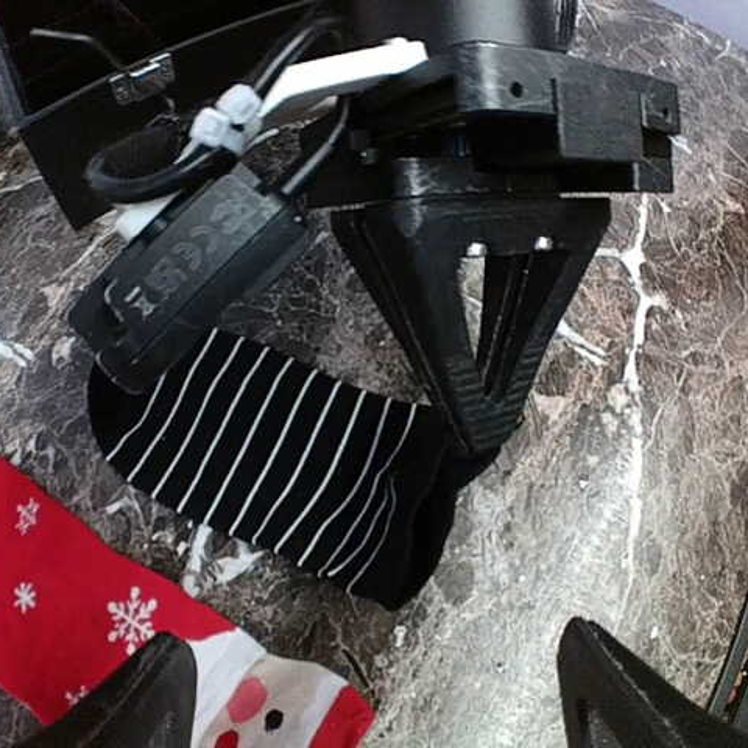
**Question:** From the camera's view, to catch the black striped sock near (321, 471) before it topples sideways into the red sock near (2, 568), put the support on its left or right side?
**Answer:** left

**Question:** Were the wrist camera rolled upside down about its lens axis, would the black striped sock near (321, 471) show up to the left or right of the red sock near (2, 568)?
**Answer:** left

